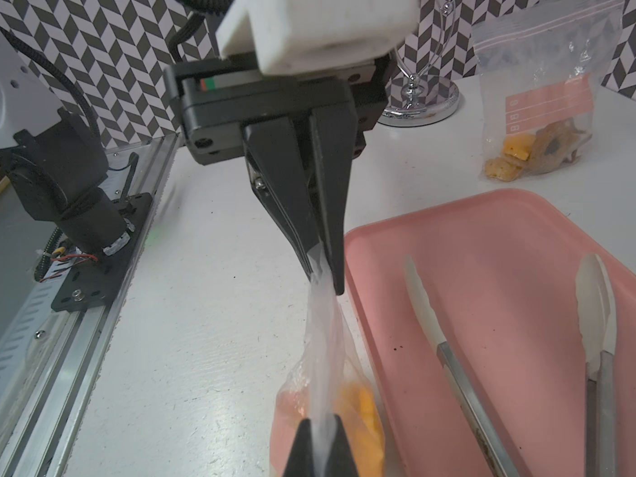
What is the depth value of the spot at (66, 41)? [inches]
19.7 in

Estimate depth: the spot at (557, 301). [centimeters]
27.0 cm

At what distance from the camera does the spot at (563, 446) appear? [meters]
0.195 m

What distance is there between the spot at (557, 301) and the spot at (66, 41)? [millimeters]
756 mm

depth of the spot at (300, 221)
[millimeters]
141 mm

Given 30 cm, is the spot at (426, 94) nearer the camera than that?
nope

